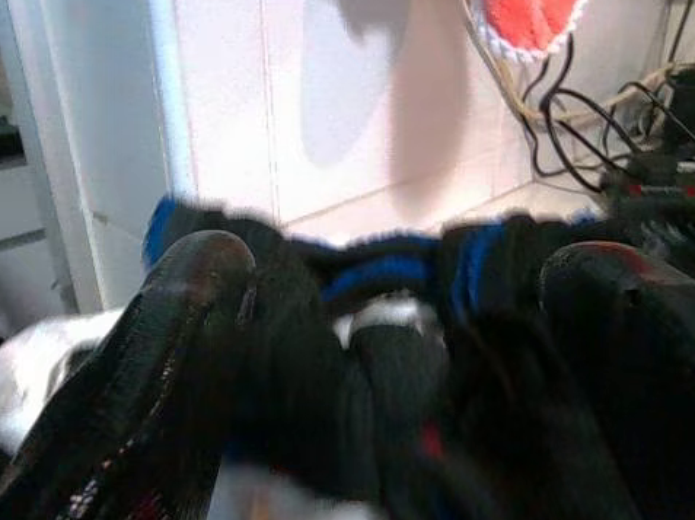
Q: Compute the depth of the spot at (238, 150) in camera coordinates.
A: The distance from the camera to the spot at (238, 150) is 406 mm.
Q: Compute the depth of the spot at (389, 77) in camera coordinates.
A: The distance from the camera to the spot at (389, 77) is 472 mm.
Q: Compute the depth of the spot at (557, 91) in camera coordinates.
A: The distance from the camera to the spot at (557, 91) is 609 mm.
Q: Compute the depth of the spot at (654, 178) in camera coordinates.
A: The distance from the camera to the spot at (654, 178) is 592 mm.
